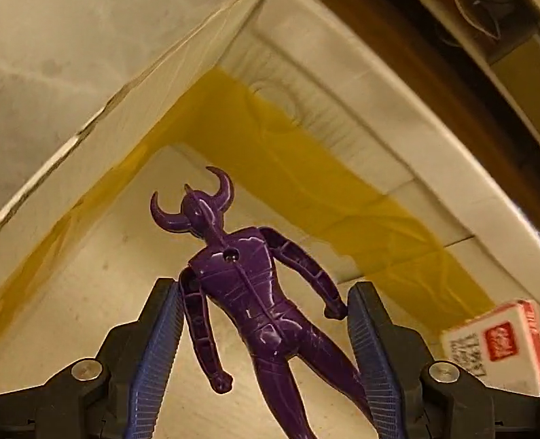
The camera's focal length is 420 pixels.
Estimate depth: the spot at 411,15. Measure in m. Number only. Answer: 1.308
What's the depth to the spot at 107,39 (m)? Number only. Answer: 0.216
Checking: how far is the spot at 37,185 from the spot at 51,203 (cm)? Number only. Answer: 1.9
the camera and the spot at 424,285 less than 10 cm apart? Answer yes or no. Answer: No
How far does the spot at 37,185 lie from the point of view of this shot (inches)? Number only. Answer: 2.6
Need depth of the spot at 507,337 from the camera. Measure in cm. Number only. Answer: 12.3
